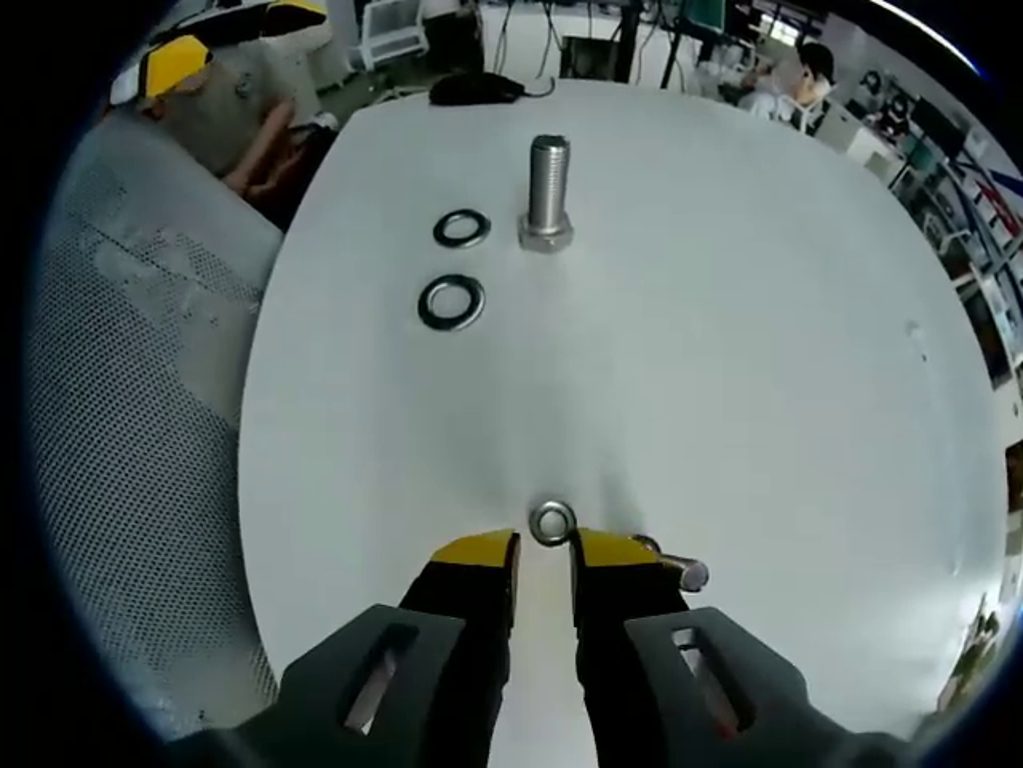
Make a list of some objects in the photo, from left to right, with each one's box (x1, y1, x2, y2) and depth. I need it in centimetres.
metal washer: [417, 274, 486, 331], 17.0 cm
metal washer: [433, 208, 491, 248], 19.1 cm
silver metal bolt: [518, 134, 574, 253], 17.1 cm
metal washer: [529, 499, 577, 547], 13.2 cm
silver metal bolt: [631, 534, 710, 594], 7.0 cm

